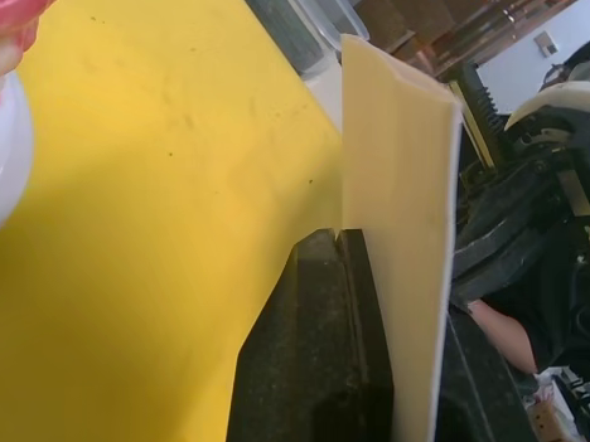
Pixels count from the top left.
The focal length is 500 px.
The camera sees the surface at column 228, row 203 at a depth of 22 cm.
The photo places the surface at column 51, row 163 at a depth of 16 cm.
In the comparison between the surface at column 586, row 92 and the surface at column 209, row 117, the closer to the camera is the surface at column 586, row 92.
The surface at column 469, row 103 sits 18 cm from the camera.
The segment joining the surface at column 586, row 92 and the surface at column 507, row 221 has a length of 6 cm.
